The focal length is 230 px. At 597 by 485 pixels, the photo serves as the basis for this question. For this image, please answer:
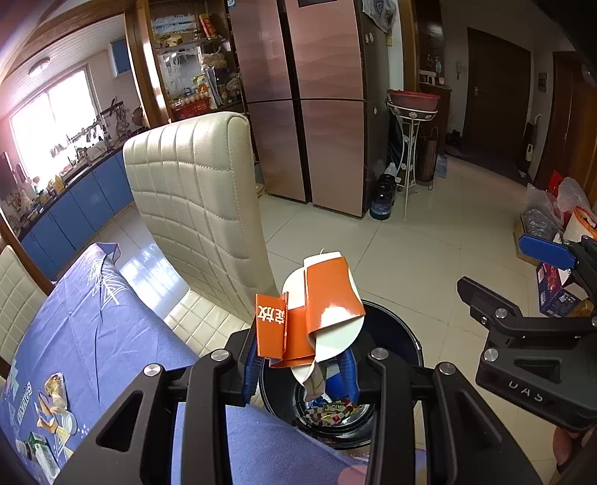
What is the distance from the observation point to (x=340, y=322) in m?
0.085

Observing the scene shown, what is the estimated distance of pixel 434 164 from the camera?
1.578 m

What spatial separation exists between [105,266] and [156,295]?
1.118 meters

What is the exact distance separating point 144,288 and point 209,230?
145.8cm

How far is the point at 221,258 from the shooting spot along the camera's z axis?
0.357 meters

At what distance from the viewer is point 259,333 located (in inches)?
3.47

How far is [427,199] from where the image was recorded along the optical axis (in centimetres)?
161.3

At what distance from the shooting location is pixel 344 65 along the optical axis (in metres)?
0.837

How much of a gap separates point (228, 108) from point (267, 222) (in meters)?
1.007

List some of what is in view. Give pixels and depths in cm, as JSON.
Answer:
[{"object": "flattened orange carton", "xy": [317, 313], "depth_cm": 8.9}]

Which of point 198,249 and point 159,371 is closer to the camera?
point 159,371

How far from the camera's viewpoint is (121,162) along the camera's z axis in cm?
207.3

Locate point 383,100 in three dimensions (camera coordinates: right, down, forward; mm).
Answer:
(555, -998, 1177)

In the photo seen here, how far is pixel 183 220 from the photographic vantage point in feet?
1.252

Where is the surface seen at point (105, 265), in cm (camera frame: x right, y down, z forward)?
(-42.8, 2.6, 37.6)

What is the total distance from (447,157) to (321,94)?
2.124 m

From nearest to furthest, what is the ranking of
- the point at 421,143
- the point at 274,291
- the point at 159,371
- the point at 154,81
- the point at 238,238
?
the point at 159,371 → the point at 238,238 → the point at 274,291 → the point at 154,81 → the point at 421,143

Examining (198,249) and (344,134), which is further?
(344,134)
